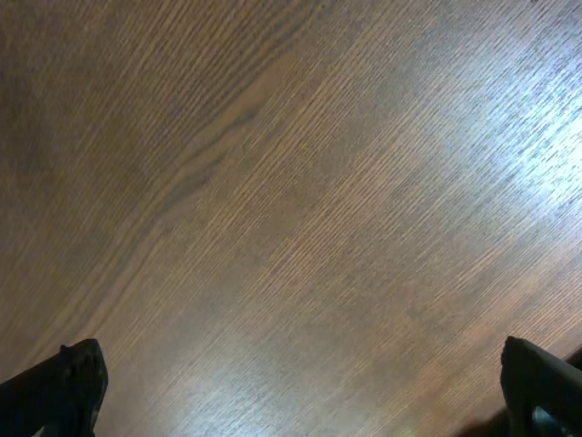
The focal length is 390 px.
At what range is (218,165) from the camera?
9.59 inches

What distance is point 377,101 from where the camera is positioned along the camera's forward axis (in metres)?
0.231

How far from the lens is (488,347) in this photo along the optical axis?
305 mm

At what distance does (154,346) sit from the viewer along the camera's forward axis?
0.295m

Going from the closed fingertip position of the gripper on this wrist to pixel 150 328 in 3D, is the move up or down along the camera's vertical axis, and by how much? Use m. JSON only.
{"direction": "down", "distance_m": 0.046}

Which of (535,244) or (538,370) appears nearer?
(538,370)

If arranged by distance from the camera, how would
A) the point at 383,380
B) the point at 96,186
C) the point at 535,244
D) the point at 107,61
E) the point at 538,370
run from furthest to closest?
the point at 383,380
the point at 535,244
the point at 96,186
the point at 107,61
the point at 538,370

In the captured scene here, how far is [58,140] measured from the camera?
0.771ft

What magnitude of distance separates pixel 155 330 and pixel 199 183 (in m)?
0.120

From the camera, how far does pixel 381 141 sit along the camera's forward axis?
240mm

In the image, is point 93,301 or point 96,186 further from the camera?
point 93,301

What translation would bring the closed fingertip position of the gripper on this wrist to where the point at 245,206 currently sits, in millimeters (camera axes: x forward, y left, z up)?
(159, 30, 42)

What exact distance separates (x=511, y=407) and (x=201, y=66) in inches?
8.29

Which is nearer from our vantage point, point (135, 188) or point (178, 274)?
point (135, 188)

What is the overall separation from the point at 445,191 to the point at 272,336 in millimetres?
161

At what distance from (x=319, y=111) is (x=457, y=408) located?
273 mm

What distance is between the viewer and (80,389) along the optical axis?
0.288ft

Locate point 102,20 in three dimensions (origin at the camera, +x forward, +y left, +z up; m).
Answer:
(0.211, 0.102, 0.107)

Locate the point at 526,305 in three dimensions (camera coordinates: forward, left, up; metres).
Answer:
(0.291, -0.176, -0.065)

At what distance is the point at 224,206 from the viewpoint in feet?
0.833

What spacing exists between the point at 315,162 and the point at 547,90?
0.475 feet

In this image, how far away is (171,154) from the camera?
240 mm

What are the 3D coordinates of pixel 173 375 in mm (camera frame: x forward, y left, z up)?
(306, 91, -122)

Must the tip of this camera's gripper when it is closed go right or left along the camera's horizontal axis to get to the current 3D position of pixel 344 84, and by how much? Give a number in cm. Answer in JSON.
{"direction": "right", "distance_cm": 3.1}

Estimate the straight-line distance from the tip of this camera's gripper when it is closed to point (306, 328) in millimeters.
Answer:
203

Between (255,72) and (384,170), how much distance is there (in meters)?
0.099

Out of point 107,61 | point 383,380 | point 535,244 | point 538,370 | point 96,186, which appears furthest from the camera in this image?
point 383,380
